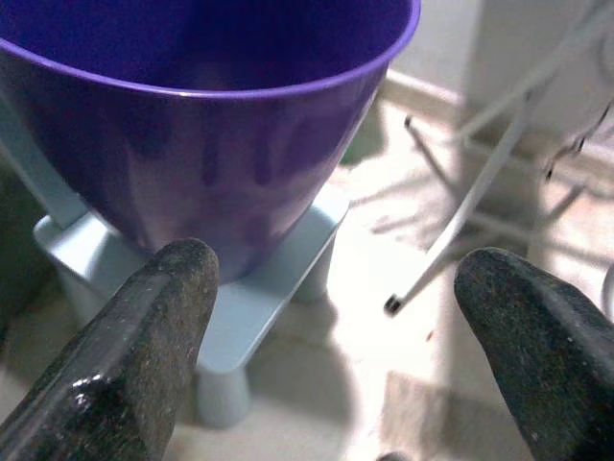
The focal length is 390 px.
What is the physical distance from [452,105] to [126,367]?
1.26 metres

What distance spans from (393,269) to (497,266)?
2.523 feet

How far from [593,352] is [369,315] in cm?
74.7

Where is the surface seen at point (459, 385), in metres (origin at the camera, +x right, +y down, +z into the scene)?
(0.285, 0.300, 0.747)

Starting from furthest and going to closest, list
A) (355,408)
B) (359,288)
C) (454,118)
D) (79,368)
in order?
1. (454,118)
2. (359,288)
3. (355,408)
4. (79,368)

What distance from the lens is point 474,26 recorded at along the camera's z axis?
1.02 metres

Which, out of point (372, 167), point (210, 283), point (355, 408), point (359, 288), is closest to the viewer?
point (210, 283)

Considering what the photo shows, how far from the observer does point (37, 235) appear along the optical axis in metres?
0.46

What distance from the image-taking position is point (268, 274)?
0.48 metres

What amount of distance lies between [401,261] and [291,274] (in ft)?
1.40

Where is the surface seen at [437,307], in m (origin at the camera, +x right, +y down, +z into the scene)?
(0.266, 0.163, 0.816)

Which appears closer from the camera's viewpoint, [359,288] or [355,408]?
[355,408]

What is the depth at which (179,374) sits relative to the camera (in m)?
0.08

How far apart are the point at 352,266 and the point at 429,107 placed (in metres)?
0.63

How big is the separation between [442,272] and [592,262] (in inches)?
16.53

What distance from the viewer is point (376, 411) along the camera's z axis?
69.7 centimetres

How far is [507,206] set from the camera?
1.00 metres

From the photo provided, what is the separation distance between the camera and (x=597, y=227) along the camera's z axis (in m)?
1.03

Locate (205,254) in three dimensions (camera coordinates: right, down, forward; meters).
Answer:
(-0.025, 0.006, 0.091)

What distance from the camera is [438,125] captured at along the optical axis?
1.09 m

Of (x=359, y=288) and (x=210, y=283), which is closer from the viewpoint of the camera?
(x=210, y=283)

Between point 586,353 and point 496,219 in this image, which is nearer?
point 586,353

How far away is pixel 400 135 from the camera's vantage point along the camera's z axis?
1.03 m
